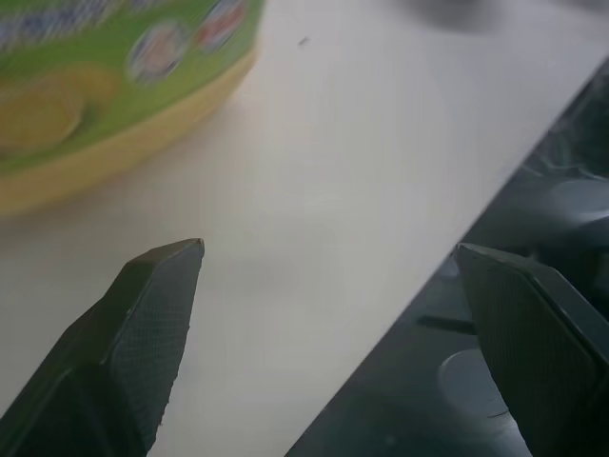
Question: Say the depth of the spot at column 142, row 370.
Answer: Approximately 6.5 cm.

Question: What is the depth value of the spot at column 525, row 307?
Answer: It's roughly 7.1 cm from the lens.

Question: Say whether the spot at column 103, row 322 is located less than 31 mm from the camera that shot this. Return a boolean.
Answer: false

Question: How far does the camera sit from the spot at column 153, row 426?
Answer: 7.0 cm from the camera.

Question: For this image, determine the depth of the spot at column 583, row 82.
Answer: About 26.7 cm from the camera.

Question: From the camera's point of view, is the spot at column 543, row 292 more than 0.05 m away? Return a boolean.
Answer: true

